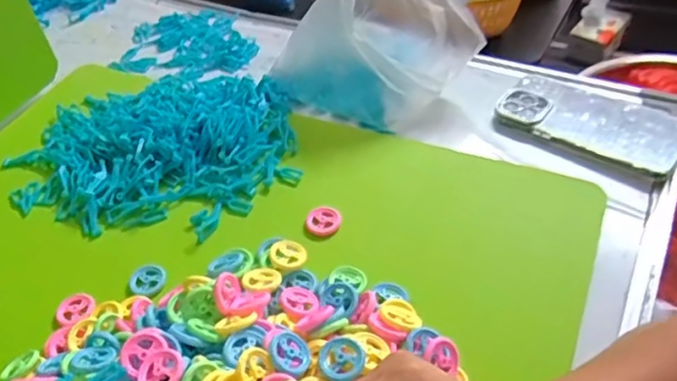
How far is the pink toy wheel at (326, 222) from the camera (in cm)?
52.6
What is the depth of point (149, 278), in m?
0.50
